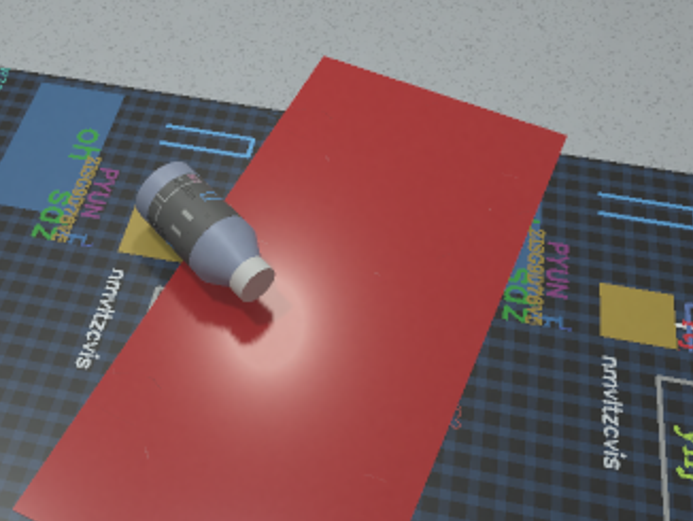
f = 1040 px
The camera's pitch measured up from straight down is 38°.
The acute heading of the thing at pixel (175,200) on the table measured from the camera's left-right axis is 48°.
